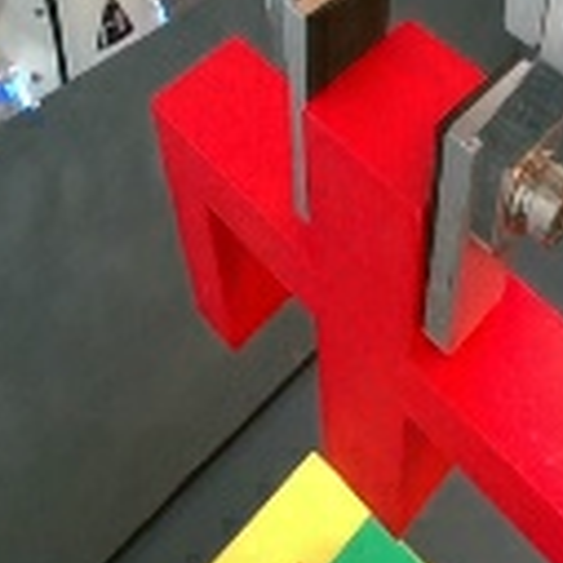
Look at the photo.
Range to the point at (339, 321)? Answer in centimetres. 16 cm
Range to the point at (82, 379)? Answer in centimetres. 45 cm
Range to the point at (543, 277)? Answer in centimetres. 57 cm
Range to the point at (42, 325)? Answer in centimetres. 44 cm
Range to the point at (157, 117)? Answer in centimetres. 19 cm
